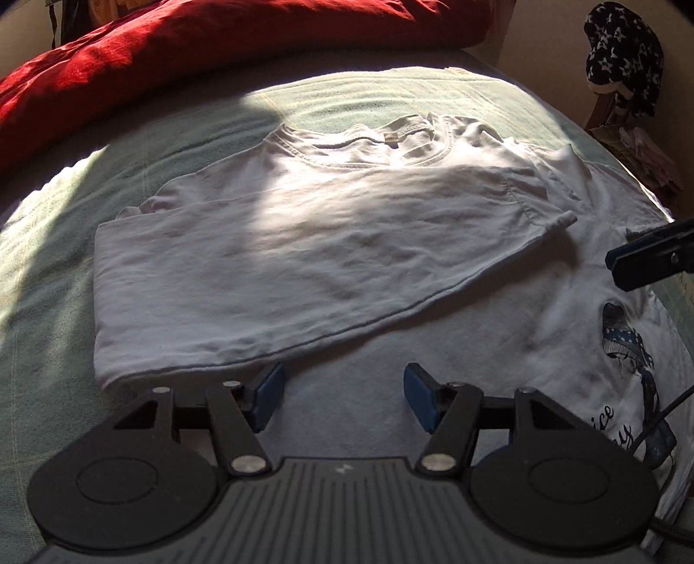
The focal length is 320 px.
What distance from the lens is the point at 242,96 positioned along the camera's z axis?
352 millimetres

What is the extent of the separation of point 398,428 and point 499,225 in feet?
0.575

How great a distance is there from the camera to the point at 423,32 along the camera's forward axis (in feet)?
1.656

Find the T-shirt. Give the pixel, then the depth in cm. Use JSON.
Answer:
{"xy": [302, 243], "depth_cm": 21.4}

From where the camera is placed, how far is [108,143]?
30.1cm

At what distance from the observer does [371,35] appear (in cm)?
46.4

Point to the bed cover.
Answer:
(52, 269)

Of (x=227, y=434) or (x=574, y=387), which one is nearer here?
(x=227, y=434)

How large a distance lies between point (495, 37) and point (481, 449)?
2.067 m

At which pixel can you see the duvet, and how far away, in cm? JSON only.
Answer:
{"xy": [183, 48], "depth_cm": 33.0}

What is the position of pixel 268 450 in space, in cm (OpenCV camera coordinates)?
(-3.7, 7.8, 14.4)

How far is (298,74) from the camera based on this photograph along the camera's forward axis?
1.297 ft

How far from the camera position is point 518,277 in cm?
21.2

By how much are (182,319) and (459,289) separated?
0.173 meters

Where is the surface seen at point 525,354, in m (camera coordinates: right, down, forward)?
(0.116, 0.039, 0.181)

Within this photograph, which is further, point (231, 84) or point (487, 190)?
point (231, 84)

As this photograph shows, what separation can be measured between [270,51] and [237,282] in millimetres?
447

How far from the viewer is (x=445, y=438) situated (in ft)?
0.230

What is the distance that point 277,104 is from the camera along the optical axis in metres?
0.337

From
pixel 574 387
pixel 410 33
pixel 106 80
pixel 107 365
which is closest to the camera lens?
pixel 107 365
